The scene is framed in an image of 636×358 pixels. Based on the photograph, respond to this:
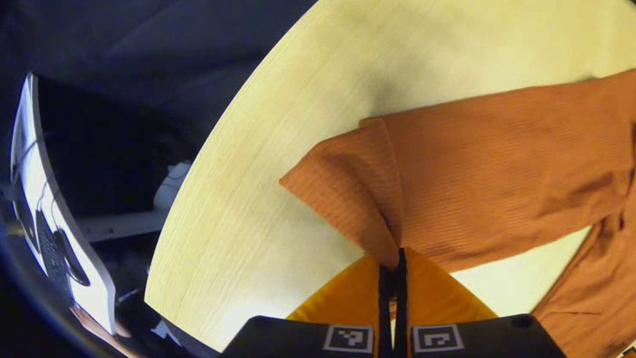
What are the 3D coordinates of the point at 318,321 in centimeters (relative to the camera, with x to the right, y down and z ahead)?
(-0.4, 5.9, 8.9)

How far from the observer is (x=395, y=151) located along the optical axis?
0.190 meters

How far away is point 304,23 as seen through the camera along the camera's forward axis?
7.92 inches

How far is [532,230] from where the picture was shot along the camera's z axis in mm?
174

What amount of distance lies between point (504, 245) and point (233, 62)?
60.0cm

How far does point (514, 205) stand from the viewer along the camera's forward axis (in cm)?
17.4

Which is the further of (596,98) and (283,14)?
(283,14)

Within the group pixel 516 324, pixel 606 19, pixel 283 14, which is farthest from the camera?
pixel 283 14

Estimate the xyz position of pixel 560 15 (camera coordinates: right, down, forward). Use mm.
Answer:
(234, -186, 145)

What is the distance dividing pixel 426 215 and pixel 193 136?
2.177 feet

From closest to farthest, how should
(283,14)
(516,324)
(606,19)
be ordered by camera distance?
(516,324)
(606,19)
(283,14)

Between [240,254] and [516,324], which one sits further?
[240,254]

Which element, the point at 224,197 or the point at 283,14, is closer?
the point at 224,197

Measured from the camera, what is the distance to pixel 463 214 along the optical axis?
18.1 cm

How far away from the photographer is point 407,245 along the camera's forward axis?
191mm

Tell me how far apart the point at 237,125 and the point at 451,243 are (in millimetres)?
199

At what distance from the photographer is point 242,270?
237 mm

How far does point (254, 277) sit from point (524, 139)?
0.269m

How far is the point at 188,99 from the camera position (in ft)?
1.989

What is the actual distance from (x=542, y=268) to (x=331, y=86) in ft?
0.877

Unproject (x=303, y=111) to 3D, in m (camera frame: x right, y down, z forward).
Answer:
(-0.013, -0.058, 0.206)

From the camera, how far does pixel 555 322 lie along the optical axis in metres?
0.171

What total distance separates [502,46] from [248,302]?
35.6 cm
